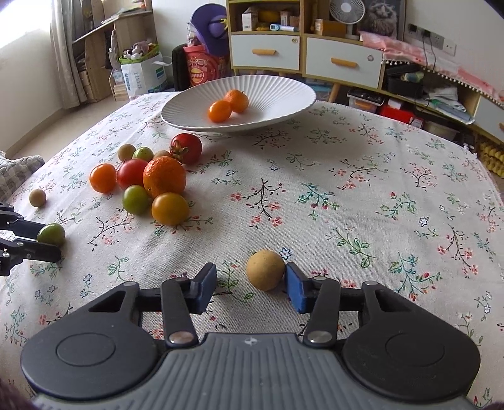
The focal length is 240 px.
The white ribbed plate at pixel (275, 98) is the destination. Which way should the green fruit at pixel (135, 198) be pushed: left or right? -> right
For the large orange at pixel (163, 174) to end up at the white ribbed plate at pixel (275, 98), does it shift right or left? -> right
For the large orange at pixel (163, 174) to end up at the tan round fruit at pixel (265, 271), does it shift right or left? -> right
In this photo, which way must the white ribbed plate at pixel (275, 98) travel vertically to reach the tan round fruit at pixel (265, 271): up or down? -> down
Does sliding the white ribbed plate at pixel (275, 98) across to the green fruit at pixel (135, 198) bring it closer to the camera or take it farther from the camera? -> closer
Measured from the green fruit at pixel (135, 198), is the white ribbed plate at pixel (275, 98) up or down in the camera frame? -> up
